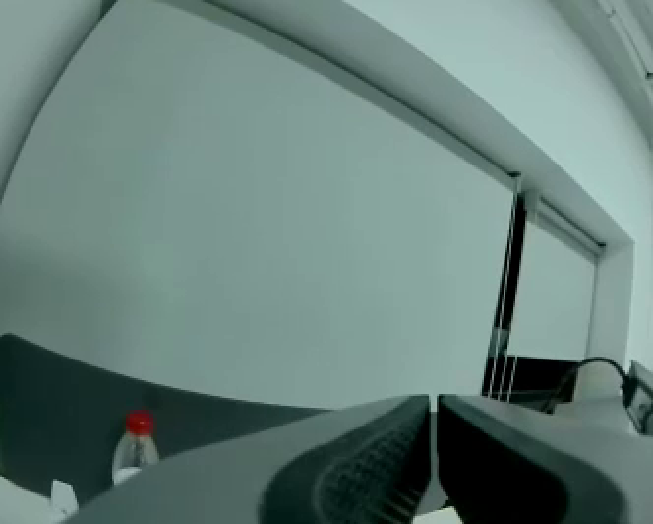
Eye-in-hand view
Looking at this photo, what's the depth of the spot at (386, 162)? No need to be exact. 70 centimetres.
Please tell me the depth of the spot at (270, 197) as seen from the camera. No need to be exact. 63 centimetres.
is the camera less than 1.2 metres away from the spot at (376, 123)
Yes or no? Yes.
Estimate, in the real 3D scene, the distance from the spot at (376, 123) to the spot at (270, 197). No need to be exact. 33 centimetres.
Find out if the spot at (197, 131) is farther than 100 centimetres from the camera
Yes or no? No.
